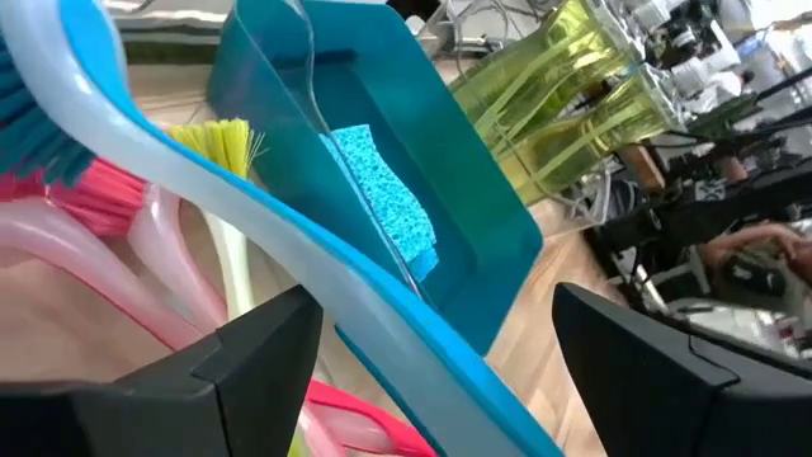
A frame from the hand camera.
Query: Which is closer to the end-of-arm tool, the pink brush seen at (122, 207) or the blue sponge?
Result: pink brush
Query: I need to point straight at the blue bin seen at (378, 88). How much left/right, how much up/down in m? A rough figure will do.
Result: left: 0.04, up: 0.05
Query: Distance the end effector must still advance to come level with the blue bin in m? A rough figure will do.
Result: 0.32
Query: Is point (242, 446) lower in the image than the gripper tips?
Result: yes
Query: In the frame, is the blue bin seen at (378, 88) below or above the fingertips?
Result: above
